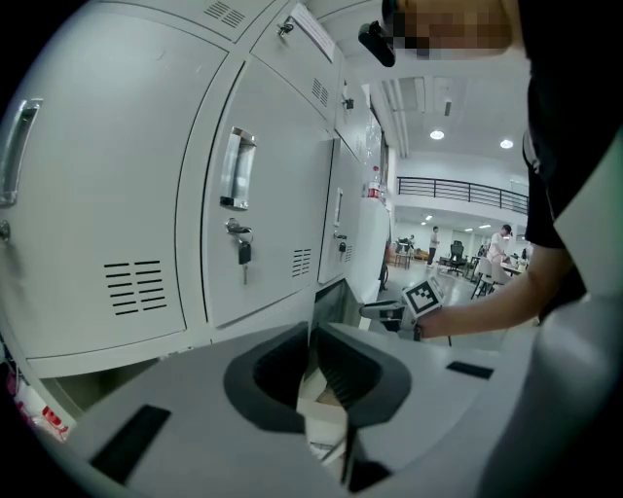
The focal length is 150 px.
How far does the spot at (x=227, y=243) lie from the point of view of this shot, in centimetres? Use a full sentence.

Seen from the camera, the spot at (x=227, y=243) lies at a depth of 18.1cm.

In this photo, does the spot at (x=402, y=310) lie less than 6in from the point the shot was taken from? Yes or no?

No.

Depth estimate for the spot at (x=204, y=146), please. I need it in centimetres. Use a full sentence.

The z-distance from the camera to the spot at (x=204, y=146) is 13.5cm.

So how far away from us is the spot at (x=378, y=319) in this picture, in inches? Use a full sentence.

The spot at (x=378, y=319) appears at a camera distance of 12.7in.

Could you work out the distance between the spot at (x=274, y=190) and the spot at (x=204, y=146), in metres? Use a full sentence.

Measured in 3D, the distance from the spot at (x=274, y=190) to the spot at (x=204, y=146) is 0.124m.

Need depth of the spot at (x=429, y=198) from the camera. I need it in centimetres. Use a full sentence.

From the lens, the spot at (x=429, y=198) is about 441.1cm away.

